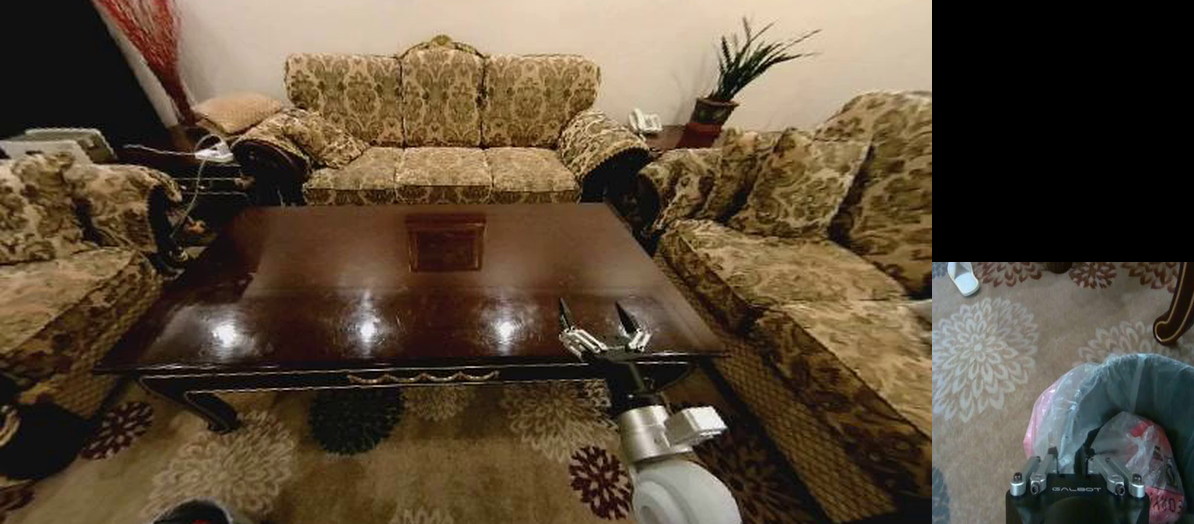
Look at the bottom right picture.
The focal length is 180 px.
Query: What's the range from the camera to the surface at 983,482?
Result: about 50.4 cm
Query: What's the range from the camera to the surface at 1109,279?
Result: about 82.1 cm
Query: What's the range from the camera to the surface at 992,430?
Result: about 56.5 cm
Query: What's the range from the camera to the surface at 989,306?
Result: about 81.3 cm
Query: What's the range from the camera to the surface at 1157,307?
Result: about 71.2 cm
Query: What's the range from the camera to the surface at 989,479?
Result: about 50.7 cm
